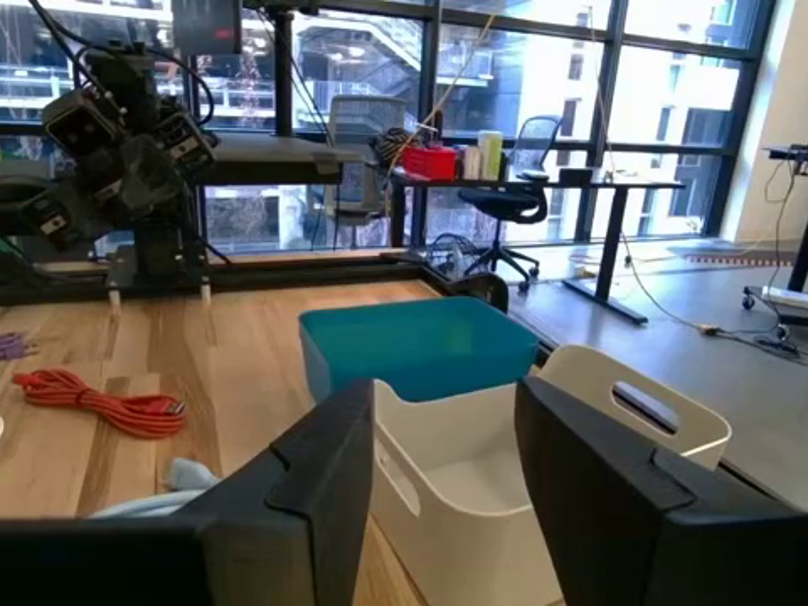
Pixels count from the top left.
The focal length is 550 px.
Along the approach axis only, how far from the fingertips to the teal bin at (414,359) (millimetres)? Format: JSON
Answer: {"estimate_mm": 264}
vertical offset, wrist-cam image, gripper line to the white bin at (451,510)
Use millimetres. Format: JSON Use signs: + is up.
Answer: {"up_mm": -111}
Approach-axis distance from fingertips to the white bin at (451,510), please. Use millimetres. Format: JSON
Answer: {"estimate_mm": 93}
